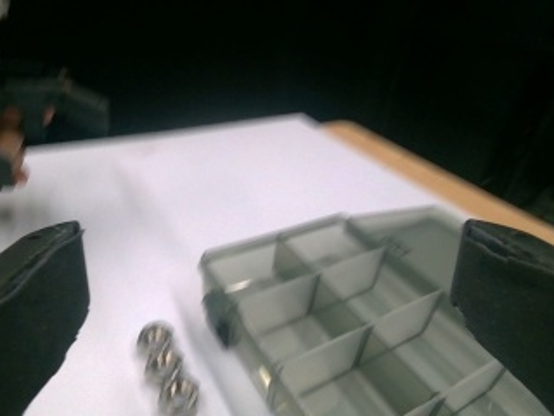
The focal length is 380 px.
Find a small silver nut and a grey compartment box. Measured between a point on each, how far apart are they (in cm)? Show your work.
Small silver nut: at (177, 396), depth ≈ 21.7 cm
Grey compartment box: at (331, 312), depth ≈ 25.6 cm
Difference in the image plane ≈ 10.6 cm
Depth difference = 25.6 − 21.7 = 3.9 cm
Total distance = √(difference in the image plane² + depth difference²) = √(10.6² + 3.9²) = 11.3 cm
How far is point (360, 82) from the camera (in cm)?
122.1
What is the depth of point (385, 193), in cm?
42.6
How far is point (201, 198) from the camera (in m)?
0.39
